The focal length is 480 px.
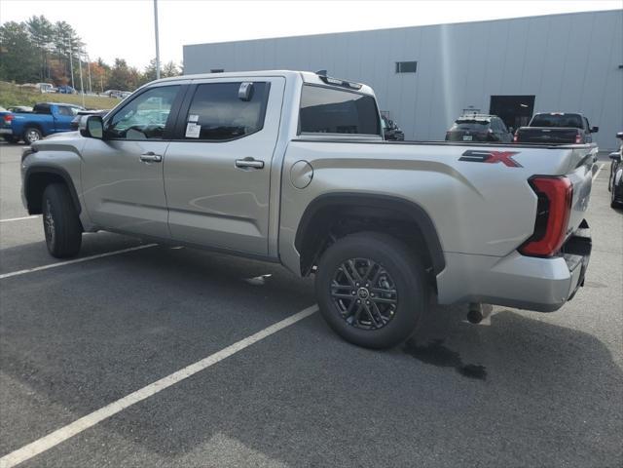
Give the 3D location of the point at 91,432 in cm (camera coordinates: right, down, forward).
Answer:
(-111, 100, 244)

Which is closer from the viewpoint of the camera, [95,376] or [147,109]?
[95,376]

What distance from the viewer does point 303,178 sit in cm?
343

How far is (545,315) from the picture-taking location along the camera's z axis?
410 centimetres

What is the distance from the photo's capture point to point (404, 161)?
3008mm

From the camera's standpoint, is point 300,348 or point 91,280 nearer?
point 300,348

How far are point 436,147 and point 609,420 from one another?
70.7 inches

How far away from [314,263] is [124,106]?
2.54 m

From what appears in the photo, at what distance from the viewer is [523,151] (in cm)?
268

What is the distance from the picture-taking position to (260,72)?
13.1 feet

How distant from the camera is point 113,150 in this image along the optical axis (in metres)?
4.64

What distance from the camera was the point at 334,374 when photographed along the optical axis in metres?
3.06

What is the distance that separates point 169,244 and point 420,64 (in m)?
28.0

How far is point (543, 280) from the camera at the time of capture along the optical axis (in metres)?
2.70

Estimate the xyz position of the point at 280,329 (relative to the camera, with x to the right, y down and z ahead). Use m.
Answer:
(-0.24, 0.74, 3.77)

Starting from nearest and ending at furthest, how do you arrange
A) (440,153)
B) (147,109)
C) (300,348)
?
(440,153) < (300,348) < (147,109)

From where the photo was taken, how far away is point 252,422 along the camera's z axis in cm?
254

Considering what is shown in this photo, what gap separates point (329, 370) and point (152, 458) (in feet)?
4.00

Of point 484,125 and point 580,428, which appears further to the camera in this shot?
point 484,125

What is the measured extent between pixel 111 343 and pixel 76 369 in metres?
0.38

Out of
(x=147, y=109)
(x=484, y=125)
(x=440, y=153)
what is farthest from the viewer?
(x=484, y=125)

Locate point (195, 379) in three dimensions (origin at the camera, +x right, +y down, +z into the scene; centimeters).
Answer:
(-71, 89, 296)

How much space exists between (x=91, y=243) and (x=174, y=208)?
264cm
